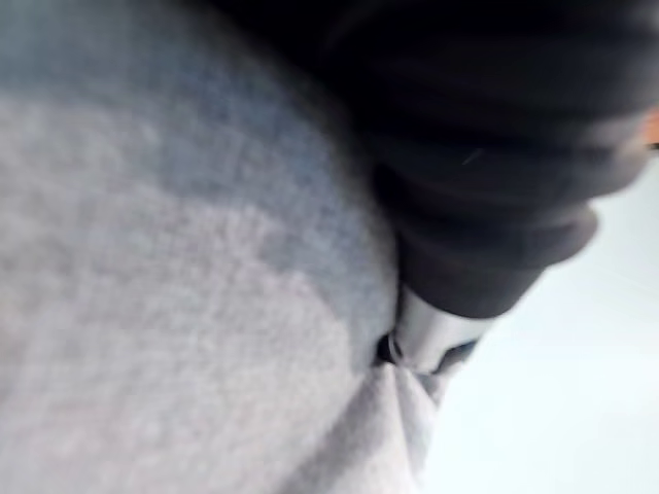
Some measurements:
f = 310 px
**Distance of the point at (274, 241) from the lens?**
Roughly 2.4 inches.

**Camera-to-point at (58, 79) range?**
Roughly 1.6 inches.

**What's the distance between the point at (274, 241) and the point at (58, 79)?**
Roughly 1.5 inches.

**Give the depth of the point at (281, 196) relative to the camera.**
Roughly 2.4 inches.

**What's the range from the camera to the point at (435, 324)?**
Roughly 2.8 inches.

**From the camera, how far is the point at (304, 71)?**
Roughly 2.3 inches.

**Quick one: depth of the point at (241, 377)?**
Roughly 2.4 inches.

